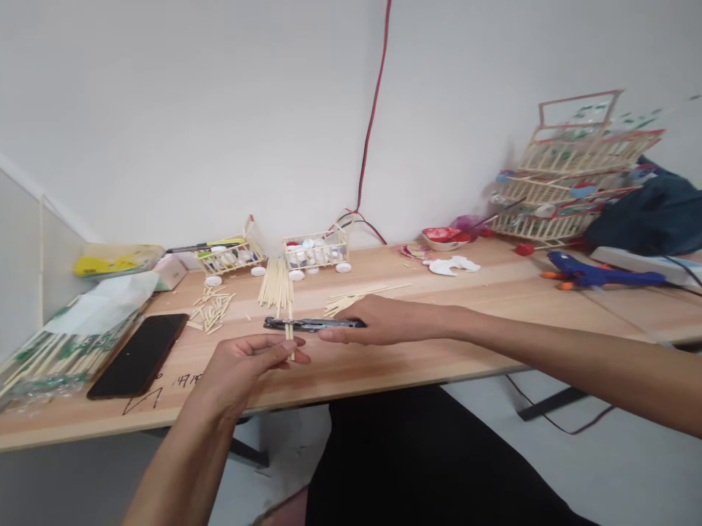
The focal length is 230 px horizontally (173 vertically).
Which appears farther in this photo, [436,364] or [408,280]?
[408,280]

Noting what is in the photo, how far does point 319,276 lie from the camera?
49.2 cm

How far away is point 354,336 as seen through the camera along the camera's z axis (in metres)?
0.25

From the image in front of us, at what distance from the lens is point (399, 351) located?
0.33 meters

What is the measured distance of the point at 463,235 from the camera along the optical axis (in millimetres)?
589

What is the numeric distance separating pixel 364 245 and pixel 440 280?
8.08 inches

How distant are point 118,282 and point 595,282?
83.9 cm

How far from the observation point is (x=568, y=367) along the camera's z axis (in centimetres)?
23.3

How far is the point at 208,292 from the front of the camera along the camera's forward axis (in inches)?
17.10

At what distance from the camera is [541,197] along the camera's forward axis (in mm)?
529

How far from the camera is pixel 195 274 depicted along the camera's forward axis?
0.50 metres

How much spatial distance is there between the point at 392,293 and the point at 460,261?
185 millimetres

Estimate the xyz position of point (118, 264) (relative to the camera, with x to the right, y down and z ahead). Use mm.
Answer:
(-448, 4, 372)

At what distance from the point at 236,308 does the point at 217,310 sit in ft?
0.12

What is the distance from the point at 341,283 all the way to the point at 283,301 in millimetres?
126

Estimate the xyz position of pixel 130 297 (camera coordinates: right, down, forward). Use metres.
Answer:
(-0.409, 0.086, 0.361)

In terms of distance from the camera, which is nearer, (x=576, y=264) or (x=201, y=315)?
(x=201, y=315)

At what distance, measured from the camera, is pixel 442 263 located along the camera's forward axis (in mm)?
529

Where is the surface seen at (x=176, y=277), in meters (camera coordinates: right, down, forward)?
(-0.391, 0.043, 0.459)

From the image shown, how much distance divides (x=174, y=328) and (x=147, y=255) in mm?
214
